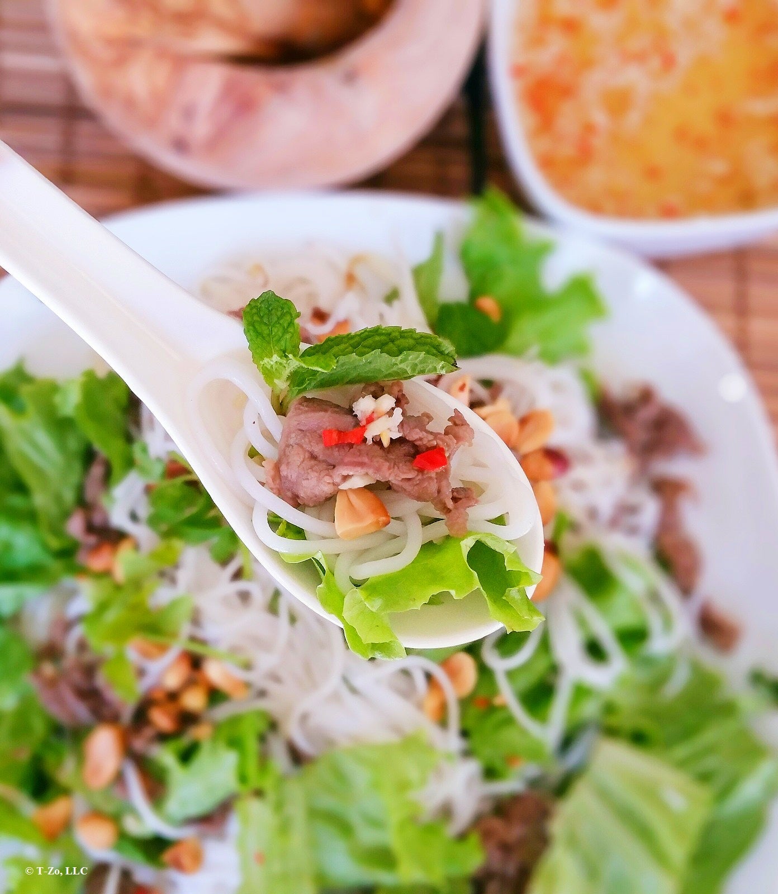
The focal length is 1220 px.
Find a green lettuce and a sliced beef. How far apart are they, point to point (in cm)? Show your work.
Green lettuce: pixel (426, 586), depth ≈ 21.6 cm
Sliced beef: pixel (378, 461), depth ≈ 21.5 cm
Gap in the image plane ≈ 2.4 cm
Depth gap = 21.6 - 21.5 = 0.1 cm
Distance = √(gap in the image plane² + depth gap²) = √(2.4² + 0.1²) = 2.4 cm
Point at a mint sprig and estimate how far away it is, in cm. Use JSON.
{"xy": [335, 352], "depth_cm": 21.9}
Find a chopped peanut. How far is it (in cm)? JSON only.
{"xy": [103, 755], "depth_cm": 30.9}
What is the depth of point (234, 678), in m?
0.295
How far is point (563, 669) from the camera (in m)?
0.324
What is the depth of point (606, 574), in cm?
33.9
